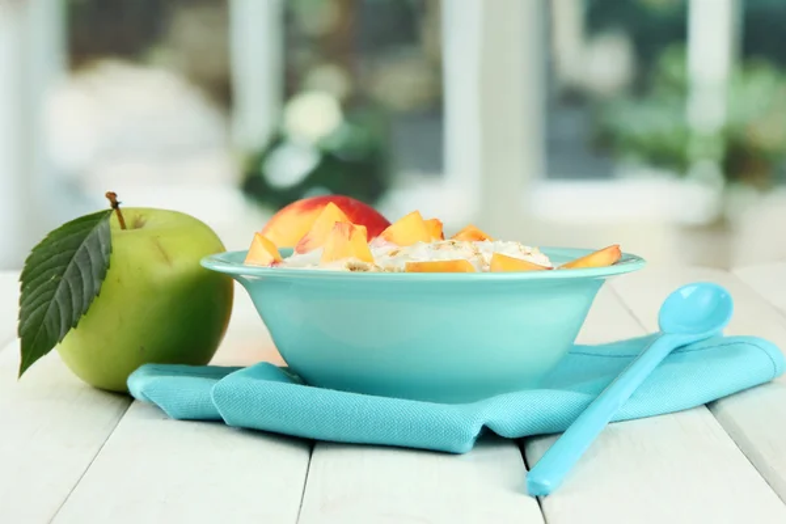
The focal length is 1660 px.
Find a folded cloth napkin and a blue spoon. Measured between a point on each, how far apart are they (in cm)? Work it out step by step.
Folded cloth napkin: pixel (464, 419), depth ≈ 60.9 cm
Blue spoon: pixel (676, 333), depth ≈ 73.8 cm
Gap across the image ≈ 10.3 cm
Depth gap = 73.8 − 60.9 = 12.9 cm
Straight-line distance = √(gap across the image² + depth gap²) = √(10.3² + 12.9²) = 16.5 cm
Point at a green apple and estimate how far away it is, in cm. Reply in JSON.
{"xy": [152, 300], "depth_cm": 70.9}
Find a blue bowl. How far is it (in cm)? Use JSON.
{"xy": [422, 326], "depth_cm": 64.8}
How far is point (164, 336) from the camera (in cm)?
71.8
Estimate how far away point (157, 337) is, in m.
0.717
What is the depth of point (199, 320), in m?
0.729
